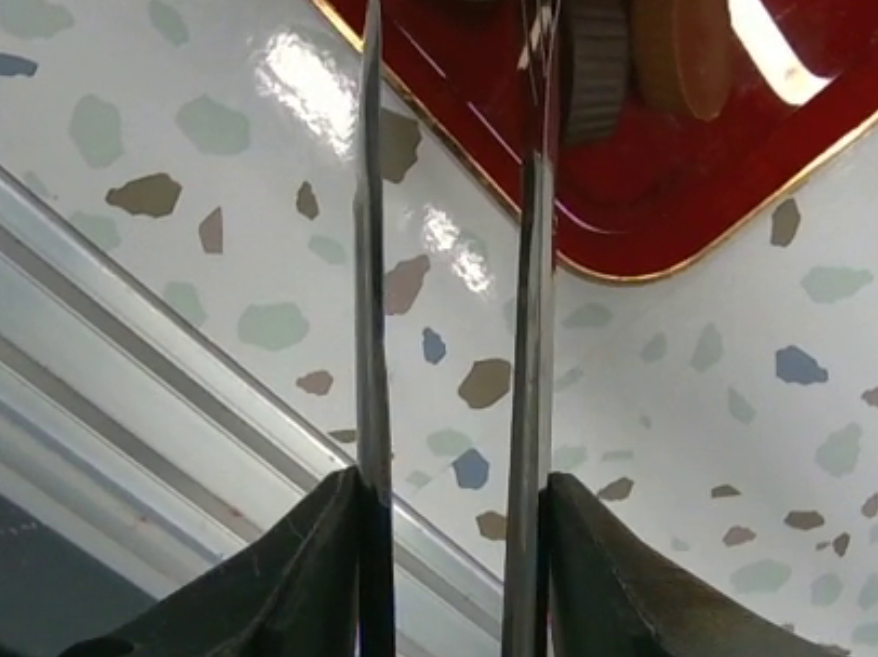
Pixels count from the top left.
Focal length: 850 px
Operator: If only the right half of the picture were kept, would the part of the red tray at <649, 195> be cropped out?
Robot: no
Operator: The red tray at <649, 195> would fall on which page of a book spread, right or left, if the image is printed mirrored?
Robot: left
